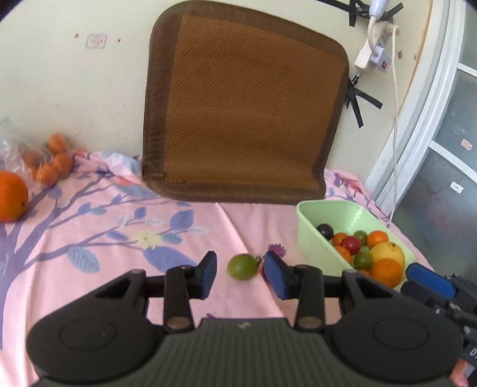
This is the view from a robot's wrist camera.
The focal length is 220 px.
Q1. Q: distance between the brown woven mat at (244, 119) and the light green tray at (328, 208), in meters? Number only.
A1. 0.205

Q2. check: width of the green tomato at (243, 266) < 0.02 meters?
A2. nope

